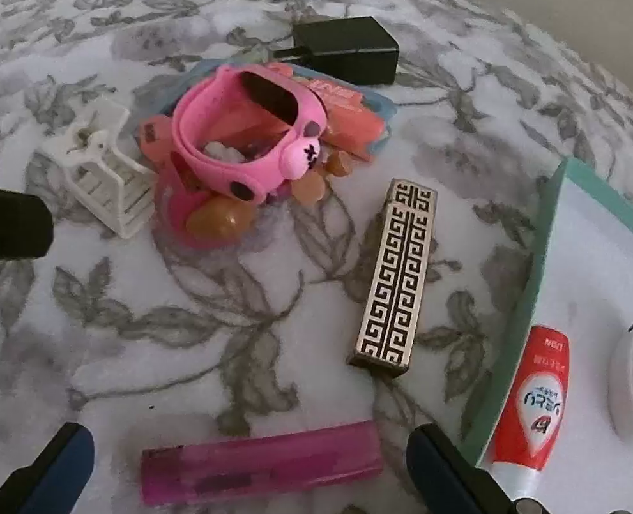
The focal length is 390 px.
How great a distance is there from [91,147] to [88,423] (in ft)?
0.347

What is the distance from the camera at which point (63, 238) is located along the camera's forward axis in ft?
0.506

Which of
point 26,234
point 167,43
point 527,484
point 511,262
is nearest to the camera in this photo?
point 26,234

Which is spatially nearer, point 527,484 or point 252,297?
point 527,484

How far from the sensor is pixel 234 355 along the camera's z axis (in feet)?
0.452

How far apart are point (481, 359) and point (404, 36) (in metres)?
0.214

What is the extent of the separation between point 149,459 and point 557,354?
151mm

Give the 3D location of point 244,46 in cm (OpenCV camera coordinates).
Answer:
(-4.1, -14.3, 23.4)

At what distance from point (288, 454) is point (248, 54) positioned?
0.227 m

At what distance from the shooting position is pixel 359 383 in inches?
5.44

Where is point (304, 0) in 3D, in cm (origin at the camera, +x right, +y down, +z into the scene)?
(0.0, -21.3, 27.6)

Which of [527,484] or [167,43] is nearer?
[527,484]

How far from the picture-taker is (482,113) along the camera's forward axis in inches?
8.61

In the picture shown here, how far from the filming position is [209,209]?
0.427ft

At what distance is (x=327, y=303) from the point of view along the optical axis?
152 mm

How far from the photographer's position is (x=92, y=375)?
0.127 metres

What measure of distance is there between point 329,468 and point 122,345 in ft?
0.294

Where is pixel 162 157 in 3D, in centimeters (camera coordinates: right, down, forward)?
(-6.5, -4.5, 16.0)

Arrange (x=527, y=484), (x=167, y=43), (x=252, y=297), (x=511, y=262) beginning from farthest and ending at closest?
(x=167, y=43)
(x=511, y=262)
(x=252, y=297)
(x=527, y=484)

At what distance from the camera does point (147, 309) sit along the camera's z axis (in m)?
0.143

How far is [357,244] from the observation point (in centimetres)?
16.6

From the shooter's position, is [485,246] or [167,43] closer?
[485,246]

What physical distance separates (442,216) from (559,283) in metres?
0.067
